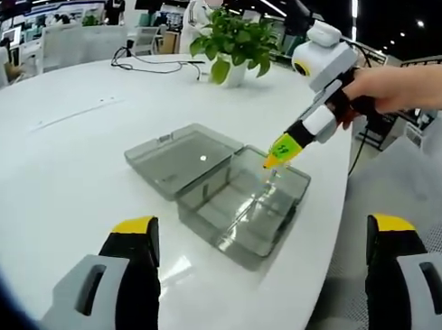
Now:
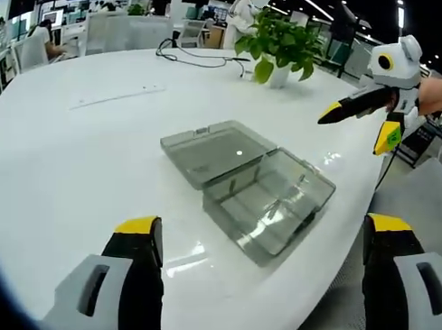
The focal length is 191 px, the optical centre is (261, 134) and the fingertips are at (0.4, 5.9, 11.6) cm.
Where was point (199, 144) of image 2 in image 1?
[164, 153]
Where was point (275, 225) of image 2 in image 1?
[256, 226]
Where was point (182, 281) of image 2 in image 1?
[172, 295]
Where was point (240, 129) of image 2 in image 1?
[204, 132]
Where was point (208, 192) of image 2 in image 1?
[182, 202]
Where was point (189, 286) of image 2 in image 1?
[179, 299]
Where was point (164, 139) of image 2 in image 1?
[129, 151]
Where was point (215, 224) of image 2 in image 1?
[195, 234]
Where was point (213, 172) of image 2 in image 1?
[184, 180]
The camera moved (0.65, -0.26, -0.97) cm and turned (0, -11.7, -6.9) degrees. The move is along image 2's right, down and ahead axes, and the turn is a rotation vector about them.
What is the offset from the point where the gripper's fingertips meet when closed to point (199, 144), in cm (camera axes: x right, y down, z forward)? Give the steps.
In image 1: (164, 153)
Lens distortion: too large to triangulate
Estimated depth ≈ 29.2 cm
Right of the camera ≈ -9.8 cm
Down from the camera ≈ 1.6 cm
Offset = (right, down, depth) - fingertips = (-9.8, 1.6, 29.2) - (0.4, 5.9, 11.6) = (-10.2, -4.3, 17.6) cm
If I closed now, would that point be between the fingertips? no
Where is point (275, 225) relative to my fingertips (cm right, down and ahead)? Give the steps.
In image 1: (256, 226)
Lens distortion: small
Corrected for the turn = (256, 226) rotated by (0, 11.7, 6.9) degrees = (284, 228)
Disparity in x = 284 - 275 = 9 px, too small to triangulate
Estimated depth ≈ 23.3 cm
Right of the camera ≈ 1.9 cm
Down from the camera ≈ 12.2 cm
Offset = (right, down, depth) - fingertips = (1.9, 12.2, 23.3) - (0.4, 5.9, 11.6) = (1.5, 6.3, 11.7) cm
If I closed now, would that point be between the fingertips? no
